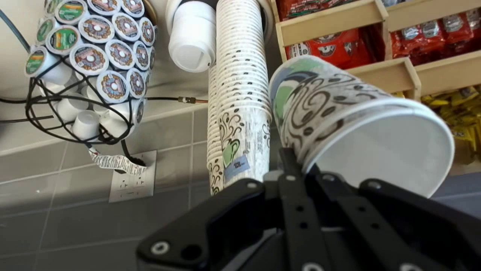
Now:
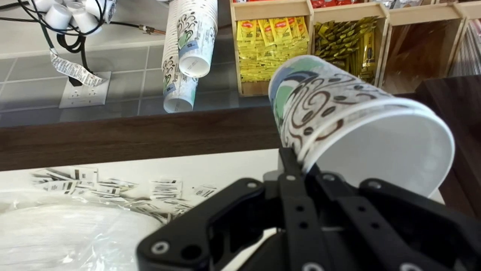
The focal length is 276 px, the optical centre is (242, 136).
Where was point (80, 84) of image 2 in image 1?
[126, 173]
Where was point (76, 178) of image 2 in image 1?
out of view
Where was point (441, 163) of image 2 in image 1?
moved
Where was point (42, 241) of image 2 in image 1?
out of view
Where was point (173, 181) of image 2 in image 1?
out of view
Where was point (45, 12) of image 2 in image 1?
[72, 122]
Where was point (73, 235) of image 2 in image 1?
out of view
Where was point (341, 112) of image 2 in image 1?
moved
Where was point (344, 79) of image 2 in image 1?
moved
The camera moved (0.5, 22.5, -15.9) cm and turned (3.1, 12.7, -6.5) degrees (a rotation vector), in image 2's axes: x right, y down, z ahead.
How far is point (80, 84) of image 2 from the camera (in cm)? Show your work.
Same point in image 1: (126, 173)
Lens distortion: small
Without the rotation = (126, 173) rotated by (-3.1, -12.7, 6.5) degrees = (39, 175)
Shift in y = 175 - 84 = 91 px
Pixels from centre = 175 - 136 = 39 px
Depth = (focal length * move down - pixels from centre * move ahead) / shift = (276 * 22.5 - 39 * (-15.9)) / 91 = (6210 - (-620.1)) / 91 = 6830.1 / 91 = 75.1 cm
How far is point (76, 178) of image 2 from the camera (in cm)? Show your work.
Same point in image 1: out of view, so can't triangulate
Estimated depth ~ 30.5 cm
